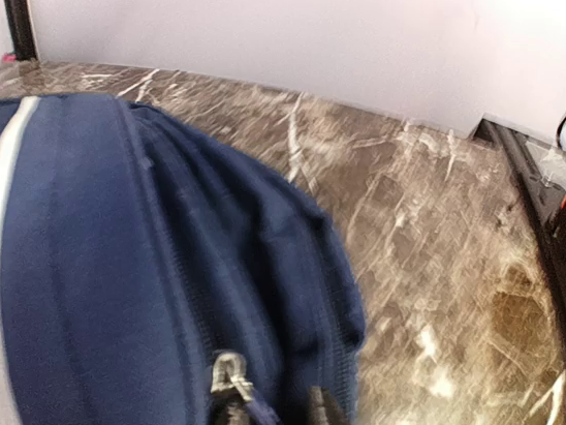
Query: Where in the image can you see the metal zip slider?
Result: (226, 373)
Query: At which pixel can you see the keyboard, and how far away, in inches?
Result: This image doesn't seem to have a keyboard in it.
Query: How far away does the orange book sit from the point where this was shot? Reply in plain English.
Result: I'd need a view that shows the orange book, and this one doesn't.
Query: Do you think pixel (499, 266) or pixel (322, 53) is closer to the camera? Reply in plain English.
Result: I'd say pixel (499, 266).
